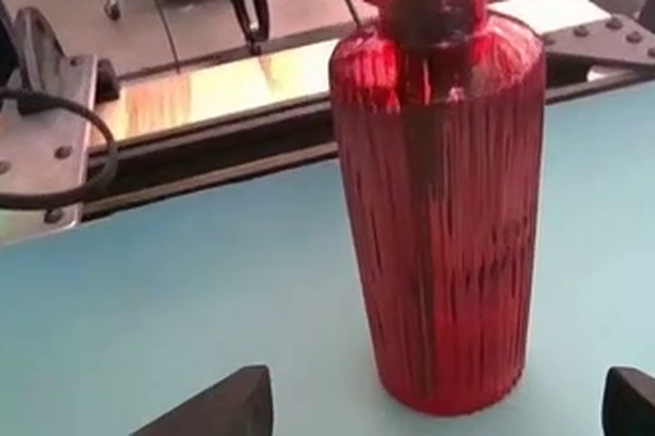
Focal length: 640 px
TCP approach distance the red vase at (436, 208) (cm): 6.1
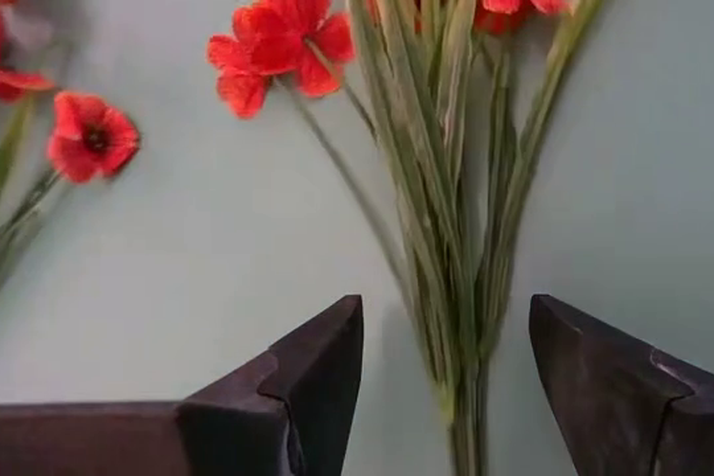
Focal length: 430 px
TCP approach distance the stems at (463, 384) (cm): 0.6
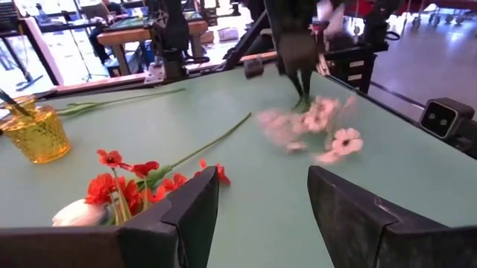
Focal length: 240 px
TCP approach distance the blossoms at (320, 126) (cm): 24.9
